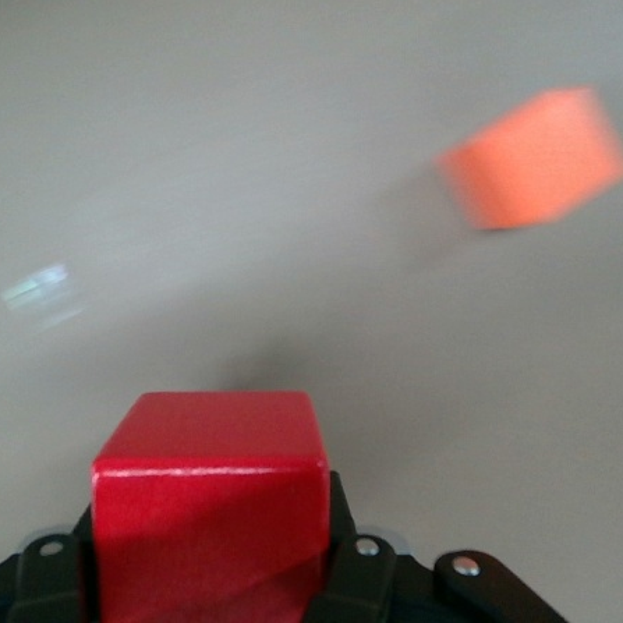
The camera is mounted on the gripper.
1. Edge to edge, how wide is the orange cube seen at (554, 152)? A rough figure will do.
0.05 metres
